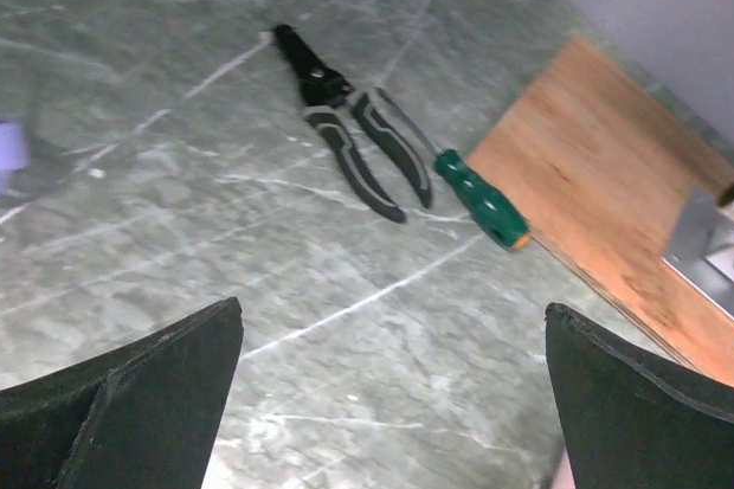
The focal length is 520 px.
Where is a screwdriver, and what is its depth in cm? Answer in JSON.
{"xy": [495, 214], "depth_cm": 36.8}
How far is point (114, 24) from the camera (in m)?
0.347
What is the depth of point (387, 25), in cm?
43.4
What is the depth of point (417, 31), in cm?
44.3
